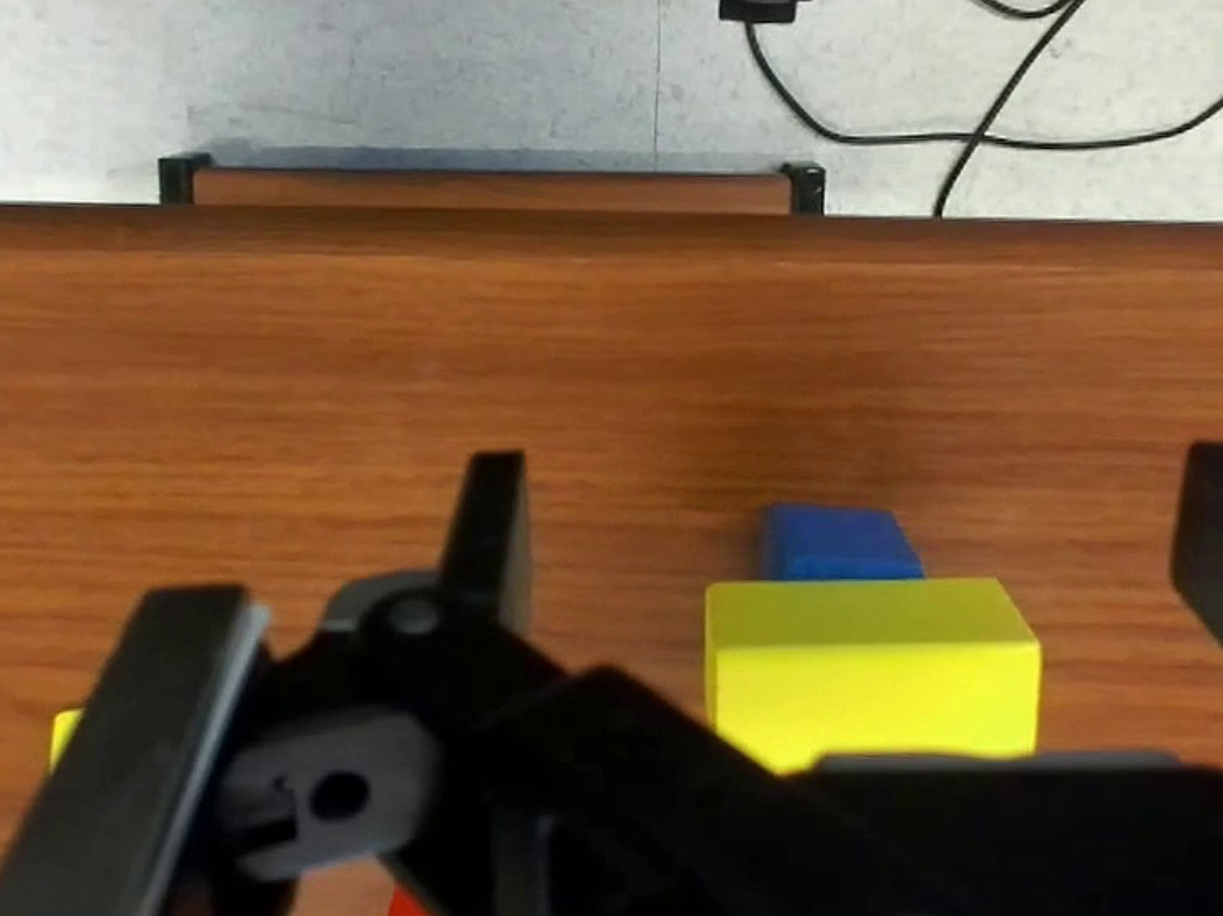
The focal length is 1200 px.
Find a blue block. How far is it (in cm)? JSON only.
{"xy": [840, 544], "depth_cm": 25.8}
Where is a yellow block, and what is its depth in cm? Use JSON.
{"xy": [874, 669], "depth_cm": 21.0}
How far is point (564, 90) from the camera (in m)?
0.991
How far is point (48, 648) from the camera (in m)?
0.288
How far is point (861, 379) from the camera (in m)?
0.273
